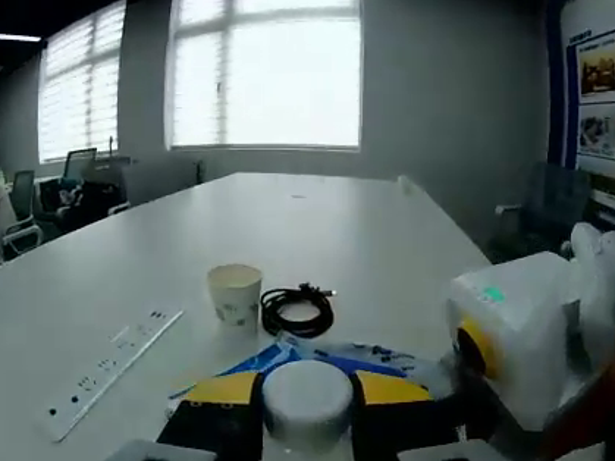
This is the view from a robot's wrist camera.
Operator: Which of the two, point (x=215, y=219) or point (x=104, y=291), is further from the camera? Use a full sentence.
Robot: Depth comparison of point (x=215, y=219) and point (x=104, y=291): the farther is point (x=215, y=219).
Operator: What's the distance from my viewpoint to point (x=238, y=322)? Measure in centimeters. Round it. Use a full sentence.
Robot: Relative to the camera, point (x=238, y=322) sits at a depth of 39 cm.
Operator: distance from point (x=215, y=219) to point (x=238, y=322)? Measure in centimeters. Round it. Use a full sentence.
Robot: The actual distance between point (x=215, y=219) and point (x=238, y=322) is close to 42 cm.
Operator: Depth estimate for point (x=294, y=332), please. Measure in centimeters. Round it. Use a full sentence.
Robot: Point (x=294, y=332) lies at roughly 38 cm from the camera.
Operator: How far back from the lens is point (x=200, y=232)? Measure in centimeters. Round it. Use a full sentence.
Robot: The camera's distance to point (x=200, y=232) comes out to 69 cm.
Operator: which one closer to camera, point (x=285, y=422) or point (x=151, y=322)? Use a full sentence.
Robot: Between point (x=285, y=422) and point (x=151, y=322), the lens is nearest to point (x=285, y=422).
Operator: Can you measure point (x=200, y=232) to point (x=285, y=422)? Measure in centimeters. Round it. Use a full sentence.
Robot: From point (x=200, y=232) to point (x=285, y=422) it is 65 cm.
